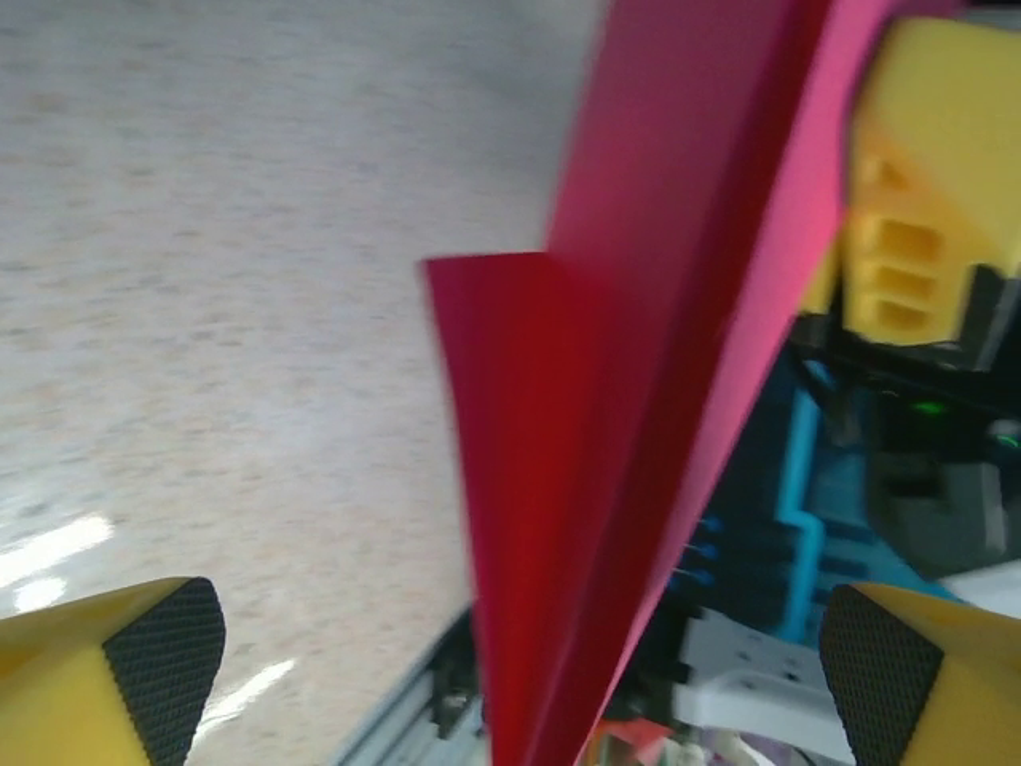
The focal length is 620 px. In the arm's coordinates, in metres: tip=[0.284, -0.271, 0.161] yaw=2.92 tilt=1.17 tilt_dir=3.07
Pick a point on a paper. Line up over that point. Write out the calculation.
Paper: at (638, 399)
Going straight down, the gripper lands at: (518, 610)
Gap right in the image ≈ 0.005 m
Gap up in the image ≈ 0.034 m
Image right, in the arm's axes = (cos(yaw), sin(yaw)) = (cos(2.92), sin(2.92)) = (-0.976, 0.220)
Image up, in the arm's axes = (-sin(yaw), cos(yaw)) = (-0.220, -0.976)
Move = gap right * image right + gap up * image up = 0.005 * (-0.976, 0.220) + 0.034 * (-0.220, -0.976) = (-0.012, -0.032) m
Goal = tip + move = (0.284, -0.271) + (-0.012, -0.032) = (0.272, -0.303) m
Distance to move = sqrt((-0.012)^2 + (-0.032)^2) = 0.034 m
Lined up already (within 0.02 m)? 0.034 >= 0.02, so no
